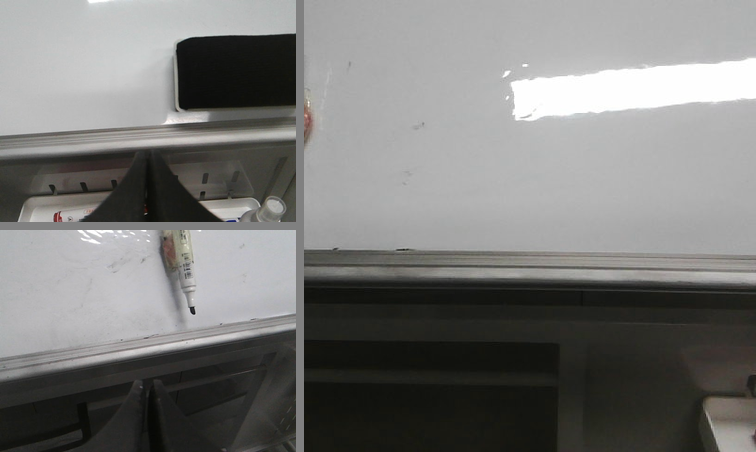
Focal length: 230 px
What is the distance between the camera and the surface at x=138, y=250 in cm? 21.6
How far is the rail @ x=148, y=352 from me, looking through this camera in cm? 20.4
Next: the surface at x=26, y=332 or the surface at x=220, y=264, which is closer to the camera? surface at x=26, y=332
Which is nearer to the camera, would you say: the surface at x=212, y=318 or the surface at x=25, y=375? surface at x=25, y=375
